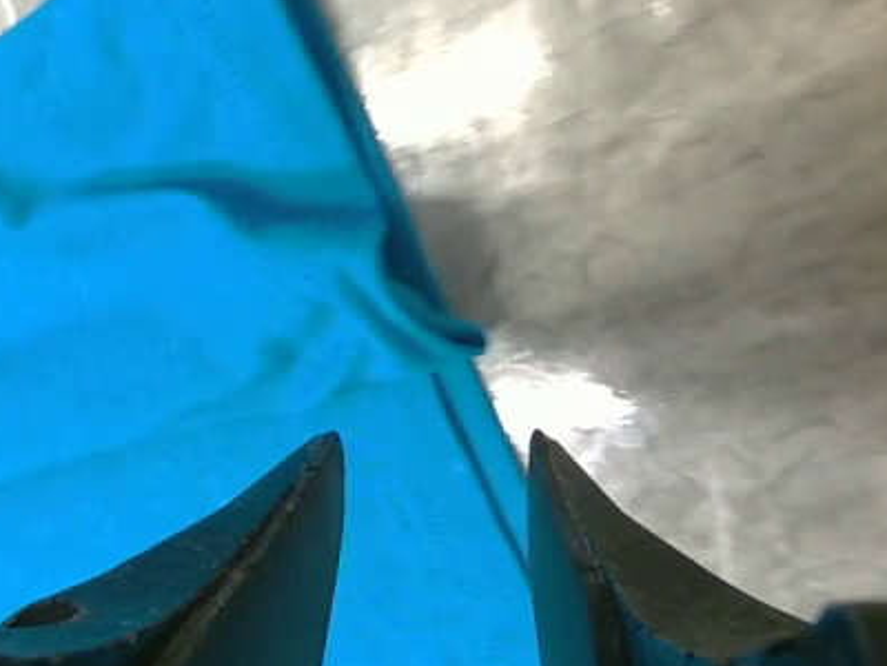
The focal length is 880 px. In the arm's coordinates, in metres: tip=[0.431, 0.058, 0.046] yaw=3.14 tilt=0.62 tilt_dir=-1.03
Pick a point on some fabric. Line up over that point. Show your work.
Fabric: pixel (118, 265)
Where the gripper would land: (490, 392)
Gap right in the image ≈ -0.082 m
Gap up in the image ≈ 0.022 m
Image right, in the arm's axes = (cos(yaw), sin(yaw)) = (cos(3.14), sin(3.14)) = (-1.000, 0.002)
Image up, in the arm's axes = (-sin(yaw), cos(yaw)) = (-0.002, -1.000)
Move = gap right × image right + gap up × image up = -0.082 × (-1.000, 0.002) + 0.022 × (-0.002, -1.000) = (0.082, -0.022) m
Goal = tip + move = (0.431, 0.058) + (0.082, -0.022) = (0.513, 0.036) m
Distance to move = √(0.082² + (-0.022)²) = 0.085 m
Lined up before moving (within 0.02 m)? 0.085 ≥ 0.02, so no
